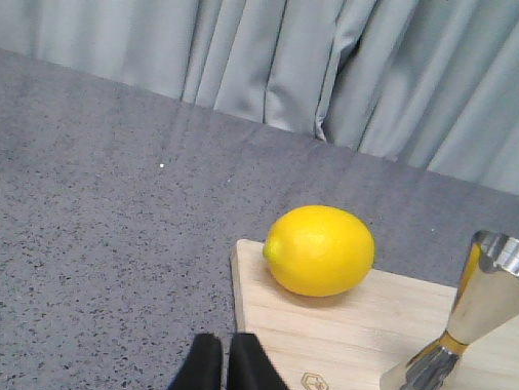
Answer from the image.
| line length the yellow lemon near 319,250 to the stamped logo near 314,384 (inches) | 3.3 |
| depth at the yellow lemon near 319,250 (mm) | 335 |
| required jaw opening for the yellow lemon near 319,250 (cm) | 7.9 |
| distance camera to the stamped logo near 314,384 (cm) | 30.5 |
